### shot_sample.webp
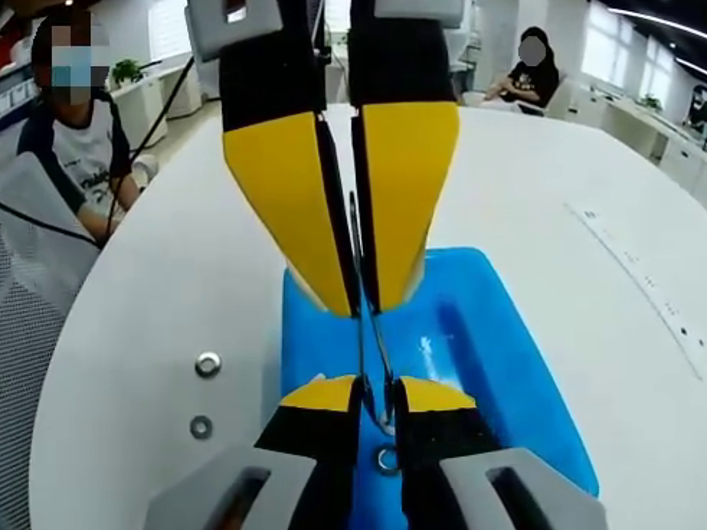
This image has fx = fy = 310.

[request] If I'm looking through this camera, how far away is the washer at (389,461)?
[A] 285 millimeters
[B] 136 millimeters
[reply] [B]
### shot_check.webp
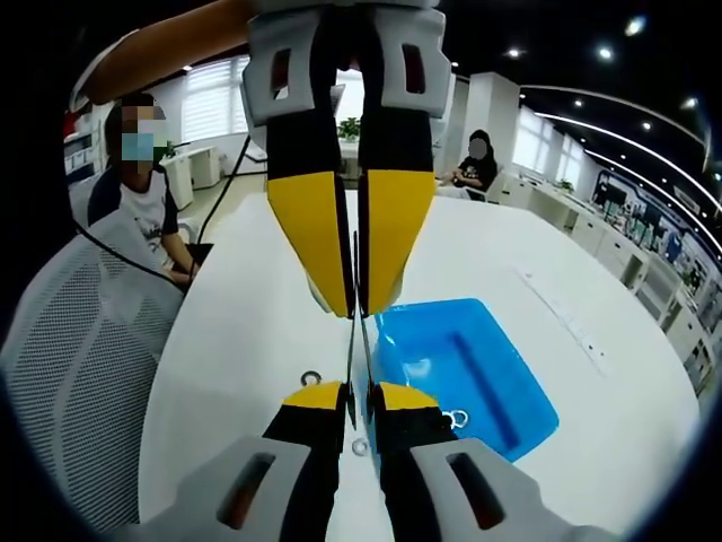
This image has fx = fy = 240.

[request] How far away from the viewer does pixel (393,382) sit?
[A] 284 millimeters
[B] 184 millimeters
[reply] [B]
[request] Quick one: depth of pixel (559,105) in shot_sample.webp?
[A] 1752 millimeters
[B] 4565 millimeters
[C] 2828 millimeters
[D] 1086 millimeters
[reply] [C]
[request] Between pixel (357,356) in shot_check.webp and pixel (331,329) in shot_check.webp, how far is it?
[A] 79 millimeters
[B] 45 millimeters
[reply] [B]
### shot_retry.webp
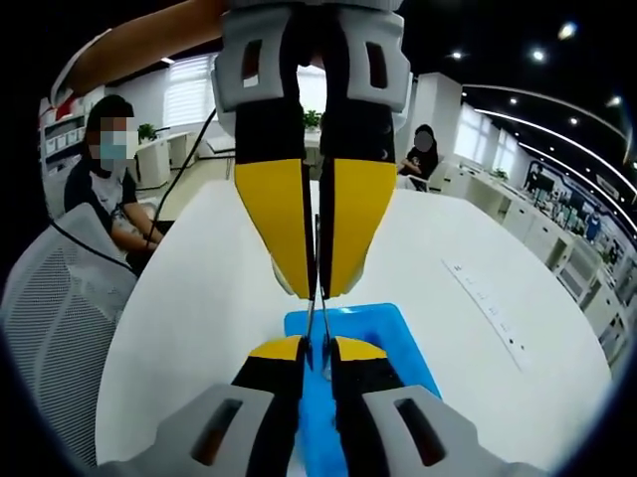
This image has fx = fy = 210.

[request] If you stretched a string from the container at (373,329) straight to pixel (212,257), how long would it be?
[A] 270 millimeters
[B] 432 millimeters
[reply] [A]
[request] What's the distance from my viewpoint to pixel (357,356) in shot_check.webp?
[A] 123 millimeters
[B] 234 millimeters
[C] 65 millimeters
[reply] [B]
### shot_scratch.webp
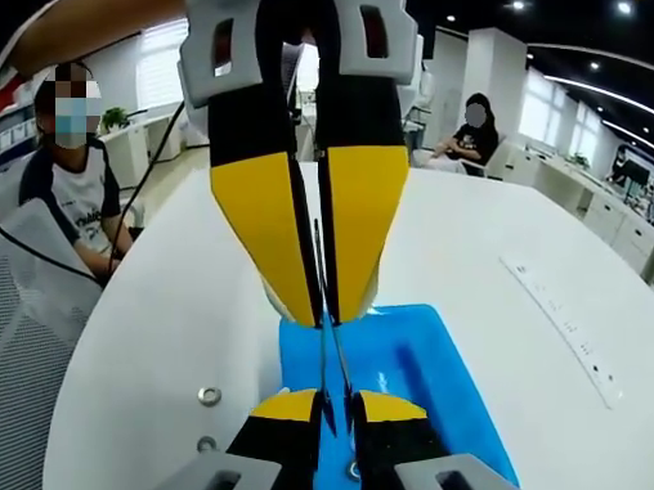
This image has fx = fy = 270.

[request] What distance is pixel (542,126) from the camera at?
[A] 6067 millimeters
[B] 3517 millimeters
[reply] [B]
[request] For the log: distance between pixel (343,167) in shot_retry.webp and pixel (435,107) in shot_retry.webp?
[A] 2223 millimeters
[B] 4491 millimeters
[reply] [B]
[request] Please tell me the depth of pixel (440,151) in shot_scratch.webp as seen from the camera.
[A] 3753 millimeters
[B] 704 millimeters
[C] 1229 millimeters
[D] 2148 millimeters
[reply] [D]
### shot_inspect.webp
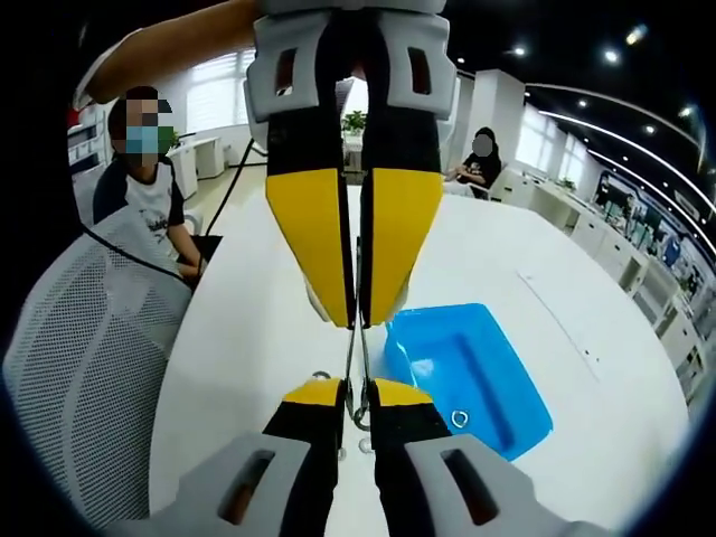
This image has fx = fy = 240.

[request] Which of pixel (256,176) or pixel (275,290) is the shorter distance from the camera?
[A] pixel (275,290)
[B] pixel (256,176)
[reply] [A]
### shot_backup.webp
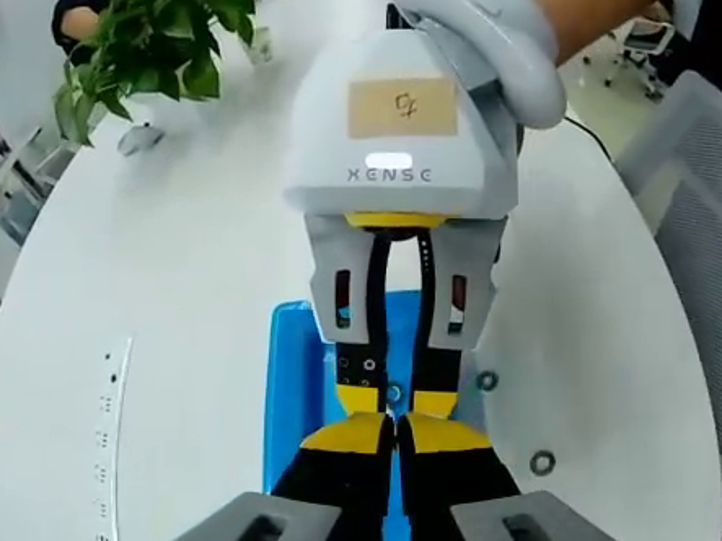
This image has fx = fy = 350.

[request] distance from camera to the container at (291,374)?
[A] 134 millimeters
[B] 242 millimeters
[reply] [B]
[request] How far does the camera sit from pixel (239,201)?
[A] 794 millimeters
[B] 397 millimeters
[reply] [B]
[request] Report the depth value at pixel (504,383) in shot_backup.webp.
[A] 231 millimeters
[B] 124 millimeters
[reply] [A]
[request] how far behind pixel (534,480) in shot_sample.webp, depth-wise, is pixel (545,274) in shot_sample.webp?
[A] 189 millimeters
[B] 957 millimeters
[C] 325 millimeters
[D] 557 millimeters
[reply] [A]
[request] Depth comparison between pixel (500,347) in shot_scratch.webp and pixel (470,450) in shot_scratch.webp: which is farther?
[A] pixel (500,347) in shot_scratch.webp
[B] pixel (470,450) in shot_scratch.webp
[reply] [A]
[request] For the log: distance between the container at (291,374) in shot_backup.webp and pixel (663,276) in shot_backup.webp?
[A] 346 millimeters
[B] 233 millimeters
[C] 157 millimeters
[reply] [A]
